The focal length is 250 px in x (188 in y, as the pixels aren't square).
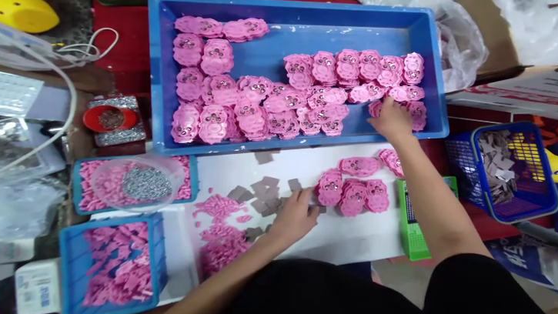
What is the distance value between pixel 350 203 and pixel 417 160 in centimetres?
23.1

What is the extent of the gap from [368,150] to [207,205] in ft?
1.32

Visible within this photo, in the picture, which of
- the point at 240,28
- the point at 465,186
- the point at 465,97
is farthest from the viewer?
the point at 465,186

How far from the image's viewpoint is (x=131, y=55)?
56.5 cm

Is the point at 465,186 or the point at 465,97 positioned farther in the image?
the point at 465,186

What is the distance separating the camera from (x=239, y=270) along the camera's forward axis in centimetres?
45.2

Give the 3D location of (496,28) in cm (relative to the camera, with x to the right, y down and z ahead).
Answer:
(47.5, -36.6, 40.5)

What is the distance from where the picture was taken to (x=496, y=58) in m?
0.44

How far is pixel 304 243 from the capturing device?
647 mm

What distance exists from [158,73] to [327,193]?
0.47 meters

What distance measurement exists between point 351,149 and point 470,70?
0.39m

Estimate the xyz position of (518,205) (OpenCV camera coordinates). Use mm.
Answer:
(565, 155, 535)

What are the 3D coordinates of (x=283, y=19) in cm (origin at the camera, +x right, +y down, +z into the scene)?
(0.6, -41.8, 51.1)

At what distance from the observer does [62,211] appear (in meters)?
0.62

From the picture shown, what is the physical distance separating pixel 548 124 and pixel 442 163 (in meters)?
0.38

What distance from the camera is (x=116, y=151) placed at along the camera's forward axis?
0.62 metres

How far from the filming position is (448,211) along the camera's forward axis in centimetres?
35.7

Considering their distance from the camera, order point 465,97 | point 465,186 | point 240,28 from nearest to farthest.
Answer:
point 465,97
point 240,28
point 465,186

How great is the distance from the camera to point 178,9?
49.2cm

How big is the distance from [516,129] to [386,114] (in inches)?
13.18

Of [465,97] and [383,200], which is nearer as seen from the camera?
[465,97]

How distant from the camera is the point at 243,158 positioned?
606mm

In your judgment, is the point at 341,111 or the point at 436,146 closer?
the point at 341,111
